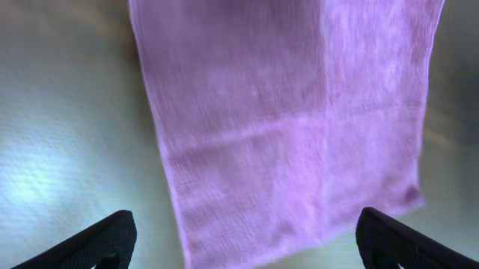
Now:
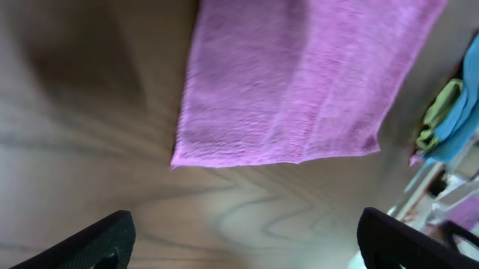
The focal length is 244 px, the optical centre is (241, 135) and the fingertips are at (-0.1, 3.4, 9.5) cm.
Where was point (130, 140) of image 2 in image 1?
out of view
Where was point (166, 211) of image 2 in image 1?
out of view
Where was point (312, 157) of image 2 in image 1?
[339, 232]
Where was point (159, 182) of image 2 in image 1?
out of view
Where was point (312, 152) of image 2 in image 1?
[337, 228]
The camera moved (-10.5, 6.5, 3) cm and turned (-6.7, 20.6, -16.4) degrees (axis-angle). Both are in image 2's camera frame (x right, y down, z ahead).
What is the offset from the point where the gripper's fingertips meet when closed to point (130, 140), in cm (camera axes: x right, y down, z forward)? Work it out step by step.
Same point in image 1: out of view, so can't triangulate
Depth by eye ≈ 14.1 cm
Right of the camera = (x - centre x) × depth / focal length = (130 - 241) × 14.1 / 244 = -6.4 cm
Down from the camera = (y - centre y) × depth / focal length = (140 - 135) × 14.1 / 244 = 0.3 cm
Offset = (right, down, depth) - fingertips = (-6.4, 0.3, 14.1) - (-0.1, 3.4, 9.5) = (-6.3, -3.1, 4.6) cm
Between the fingers? no
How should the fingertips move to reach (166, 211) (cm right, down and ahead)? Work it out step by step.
Same point in image 1: out of view, so can't triangulate
Depth by eye ≈ 18.7 cm
Right of the camera = (x - centre x) × depth / focal length = (166 - 241) × 18.7 / 244 = -5.7 cm
Down from the camera = (y - centre y) × depth / focal length = (211 - 135) × 18.7 / 244 = 5.8 cm
Offset = (right, down, depth) - fingertips = (-5.7, 5.8, 18.7) - (-0.1, 3.4, 9.5) = (-5.6, 2.4, 9.2) cm
Between the fingers? no
